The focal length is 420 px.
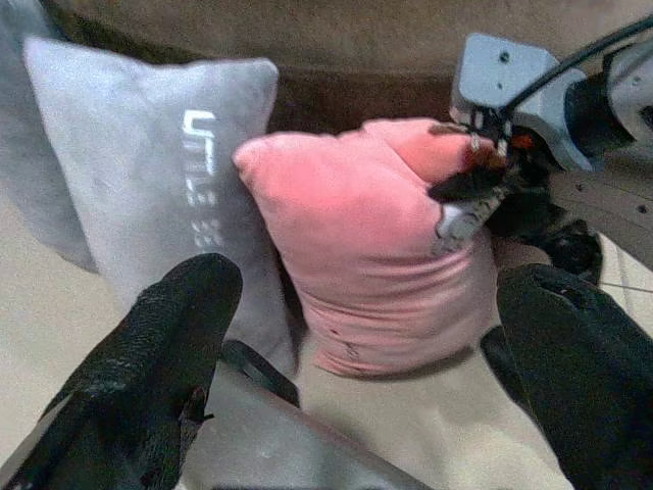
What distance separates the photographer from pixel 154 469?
65 mm

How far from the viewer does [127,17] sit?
387 mm

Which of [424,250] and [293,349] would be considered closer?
[424,250]

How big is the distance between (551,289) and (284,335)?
47.4 cm

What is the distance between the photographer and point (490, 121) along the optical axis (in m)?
0.27

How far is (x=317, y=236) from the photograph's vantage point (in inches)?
14.32

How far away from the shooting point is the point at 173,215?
1.198ft

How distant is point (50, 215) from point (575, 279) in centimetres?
65.2

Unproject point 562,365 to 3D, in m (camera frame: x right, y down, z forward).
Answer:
(0.043, 0.023, 0.078)

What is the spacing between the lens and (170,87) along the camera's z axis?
0.32 meters

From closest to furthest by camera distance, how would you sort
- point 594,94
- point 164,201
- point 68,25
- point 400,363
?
point 594,94
point 164,201
point 68,25
point 400,363

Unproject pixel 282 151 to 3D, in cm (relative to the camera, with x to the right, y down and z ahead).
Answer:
(-3.8, -7.3, 32.7)

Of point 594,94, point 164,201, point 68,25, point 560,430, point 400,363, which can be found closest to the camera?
point 560,430

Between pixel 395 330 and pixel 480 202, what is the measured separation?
18.4 centimetres

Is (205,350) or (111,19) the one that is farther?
(111,19)

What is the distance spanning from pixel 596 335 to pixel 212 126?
0.31 m

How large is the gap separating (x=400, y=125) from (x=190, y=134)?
171 millimetres

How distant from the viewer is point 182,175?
13.49 inches

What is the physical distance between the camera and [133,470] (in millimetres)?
61

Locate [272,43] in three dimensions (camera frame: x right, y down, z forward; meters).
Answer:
(-0.051, -0.178, 0.367)

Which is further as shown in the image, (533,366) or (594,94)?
(594,94)

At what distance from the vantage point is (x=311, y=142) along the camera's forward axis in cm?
33.5
